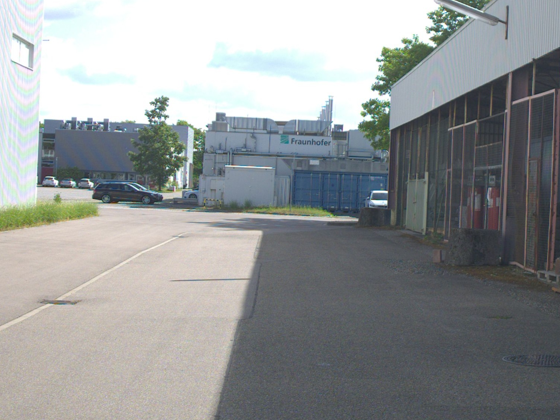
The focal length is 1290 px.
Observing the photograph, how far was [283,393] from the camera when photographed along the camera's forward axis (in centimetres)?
941

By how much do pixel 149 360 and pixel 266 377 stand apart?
53.4 inches

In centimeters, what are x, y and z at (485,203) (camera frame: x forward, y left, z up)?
(3214, -514, 15)

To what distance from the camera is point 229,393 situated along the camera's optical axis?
366 inches

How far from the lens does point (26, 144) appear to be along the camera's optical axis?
47.8 meters

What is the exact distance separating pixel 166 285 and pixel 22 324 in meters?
5.67

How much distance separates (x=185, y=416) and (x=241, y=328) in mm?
5131

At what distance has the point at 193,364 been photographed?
10855 mm

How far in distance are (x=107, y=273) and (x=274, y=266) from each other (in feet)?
12.0

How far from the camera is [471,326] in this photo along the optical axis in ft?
47.0

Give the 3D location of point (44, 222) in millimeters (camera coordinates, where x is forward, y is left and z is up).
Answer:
(38593, 7068, -360)

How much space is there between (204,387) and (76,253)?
17.3 metres

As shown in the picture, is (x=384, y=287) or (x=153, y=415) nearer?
(x=153, y=415)

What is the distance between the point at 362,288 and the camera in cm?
1939

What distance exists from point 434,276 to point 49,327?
32.9 ft

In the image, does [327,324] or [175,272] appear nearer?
[327,324]

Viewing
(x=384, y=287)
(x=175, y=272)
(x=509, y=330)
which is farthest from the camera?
(x=175, y=272)

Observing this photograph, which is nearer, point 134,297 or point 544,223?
point 134,297

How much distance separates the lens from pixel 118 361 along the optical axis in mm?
11076

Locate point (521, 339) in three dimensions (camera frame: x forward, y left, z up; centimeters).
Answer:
(1311, -246, -131)

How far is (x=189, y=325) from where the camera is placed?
1395cm

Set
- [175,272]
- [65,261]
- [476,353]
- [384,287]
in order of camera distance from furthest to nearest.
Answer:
1. [65,261]
2. [175,272]
3. [384,287]
4. [476,353]

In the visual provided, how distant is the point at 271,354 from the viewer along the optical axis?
11.5 metres
